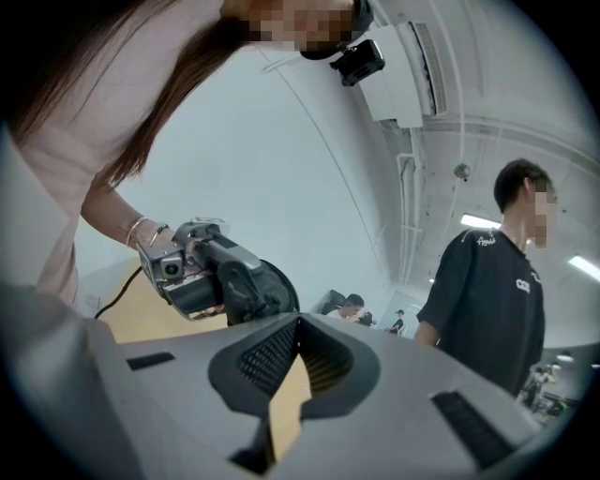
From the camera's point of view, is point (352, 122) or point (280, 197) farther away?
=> point (352, 122)
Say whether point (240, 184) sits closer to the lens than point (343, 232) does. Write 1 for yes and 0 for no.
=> 1
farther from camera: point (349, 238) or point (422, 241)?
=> point (422, 241)
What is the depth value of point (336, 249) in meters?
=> 1.57 m
